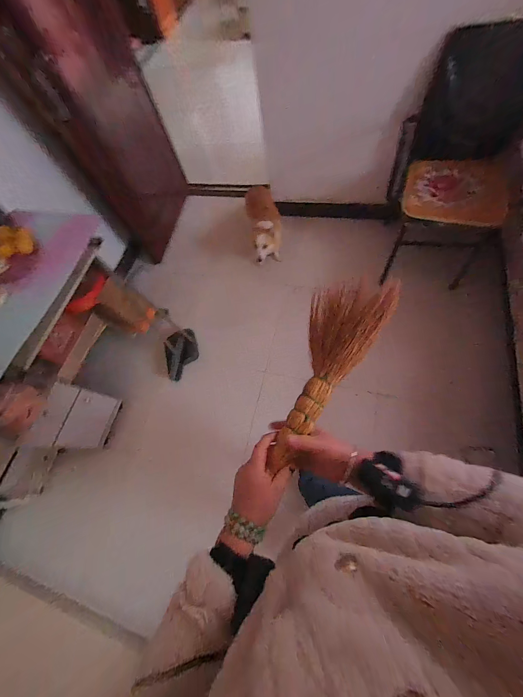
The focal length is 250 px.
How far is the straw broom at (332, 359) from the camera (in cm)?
44.0
